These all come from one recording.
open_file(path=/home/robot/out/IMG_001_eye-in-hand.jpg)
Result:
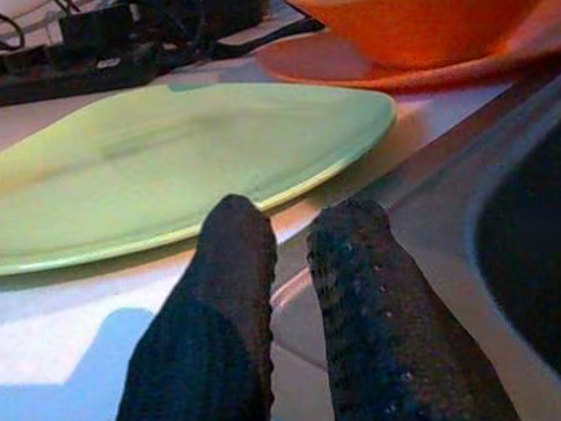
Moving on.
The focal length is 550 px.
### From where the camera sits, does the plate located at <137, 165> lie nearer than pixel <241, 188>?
Nope

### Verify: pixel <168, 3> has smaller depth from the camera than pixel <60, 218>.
Nope

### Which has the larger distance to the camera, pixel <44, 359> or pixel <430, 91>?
Pixel <430, 91>

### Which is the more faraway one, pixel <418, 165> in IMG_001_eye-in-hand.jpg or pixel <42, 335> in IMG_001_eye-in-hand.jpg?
Pixel <418, 165> in IMG_001_eye-in-hand.jpg

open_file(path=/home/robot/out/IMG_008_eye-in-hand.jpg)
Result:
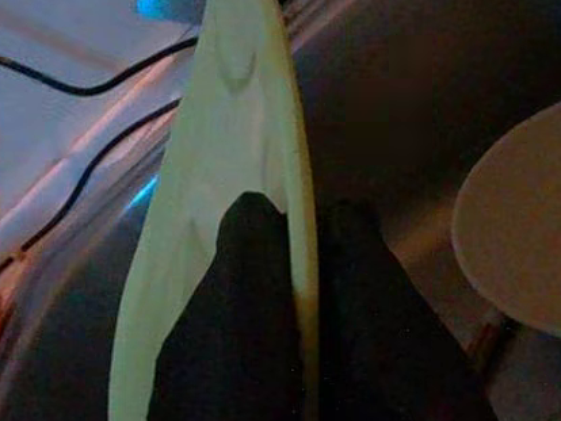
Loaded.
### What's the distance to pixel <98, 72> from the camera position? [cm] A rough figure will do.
About 42 cm

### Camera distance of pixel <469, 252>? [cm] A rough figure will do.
About 29 cm

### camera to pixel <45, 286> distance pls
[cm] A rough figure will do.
About 37 cm

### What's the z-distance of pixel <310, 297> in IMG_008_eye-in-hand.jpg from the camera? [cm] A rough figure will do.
About 7 cm

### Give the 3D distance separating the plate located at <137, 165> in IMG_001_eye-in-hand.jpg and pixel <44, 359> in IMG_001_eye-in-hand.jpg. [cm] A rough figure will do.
About 14 cm

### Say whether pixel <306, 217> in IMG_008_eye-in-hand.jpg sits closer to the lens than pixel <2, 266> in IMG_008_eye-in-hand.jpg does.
Yep

